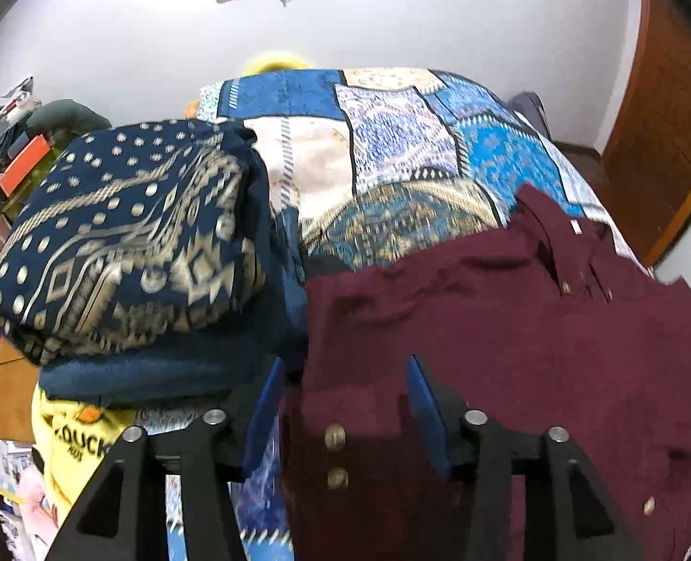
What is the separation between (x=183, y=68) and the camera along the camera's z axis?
80.9 centimetres

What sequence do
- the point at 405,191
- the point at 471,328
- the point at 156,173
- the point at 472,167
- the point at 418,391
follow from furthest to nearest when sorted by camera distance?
the point at 472,167
the point at 405,191
the point at 471,328
the point at 156,173
the point at 418,391

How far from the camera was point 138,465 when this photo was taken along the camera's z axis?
0.047 metres

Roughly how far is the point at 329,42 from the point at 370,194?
1.031 meters

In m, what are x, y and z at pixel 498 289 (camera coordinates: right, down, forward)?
(0.123, 0.006, 0.213)

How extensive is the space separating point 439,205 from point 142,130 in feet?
0.993

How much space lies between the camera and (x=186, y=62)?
31.30 inches

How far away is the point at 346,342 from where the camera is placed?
0.185 m

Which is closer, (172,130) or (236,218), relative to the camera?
(236,218)

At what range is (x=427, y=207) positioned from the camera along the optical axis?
0.944ft

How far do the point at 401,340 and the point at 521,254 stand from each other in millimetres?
138

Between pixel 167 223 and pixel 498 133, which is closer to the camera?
pixel 167 223

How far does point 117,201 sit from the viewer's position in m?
0.125

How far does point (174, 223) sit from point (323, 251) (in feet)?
0.567

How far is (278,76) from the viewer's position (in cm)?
42.0

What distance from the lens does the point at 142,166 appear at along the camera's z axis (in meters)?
0.163

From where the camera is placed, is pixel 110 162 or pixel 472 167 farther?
pixel 472 167

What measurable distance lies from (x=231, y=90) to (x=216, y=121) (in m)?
0.091

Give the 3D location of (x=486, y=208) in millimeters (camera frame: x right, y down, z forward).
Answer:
(150, -77, 278)

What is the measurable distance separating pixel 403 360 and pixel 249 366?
9.8cm

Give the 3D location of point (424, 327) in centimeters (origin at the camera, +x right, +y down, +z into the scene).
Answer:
(5.5, 3.2, 19.7)

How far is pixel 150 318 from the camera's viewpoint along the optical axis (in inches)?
4.29

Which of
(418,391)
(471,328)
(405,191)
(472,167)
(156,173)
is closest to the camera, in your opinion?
(418,391)
